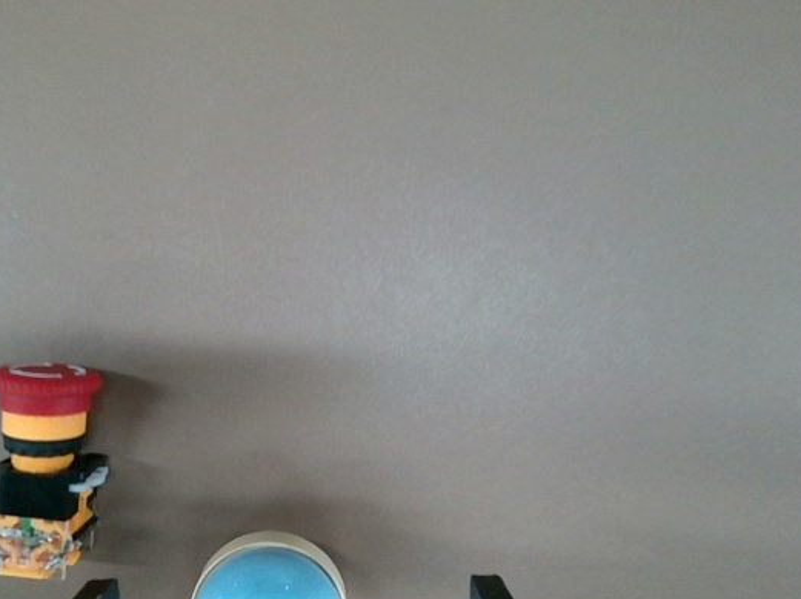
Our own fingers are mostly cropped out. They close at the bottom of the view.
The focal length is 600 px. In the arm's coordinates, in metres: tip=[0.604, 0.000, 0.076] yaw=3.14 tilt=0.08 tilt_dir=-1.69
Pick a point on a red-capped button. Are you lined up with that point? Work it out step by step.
Red-capped button: pixel (48, 390)
Spot straight below the gripper: (304, 506)
Offset right in the image ≈ -0.089 m
Offset up in the image ≈ 0.052 m
Image right, in the arm's axes = (cos(yaw), sin(yaw)) = (cos(3.14), sin(3.14)) = (-1.000, 0.002)
Image up, in the arm's axes = (-sin(yaw), cos(yaw)) = (-0.002, -1.000)
Move = offset right · image right + offset up · image up = -0.089 · (-1.000, 0.002) + 0.052 · (-0.002, -1.000) = (0.089, -0.052) m
Goal = tip + move = (0.604, 0.000) + (0.089, -0.052) = (0.693, -0.052) m
Distance to move = √(0.089² + (-0.052)²) = 0.103 m
Lined up (within 0.02 m)? 0.103 ≥ 0.02, so no
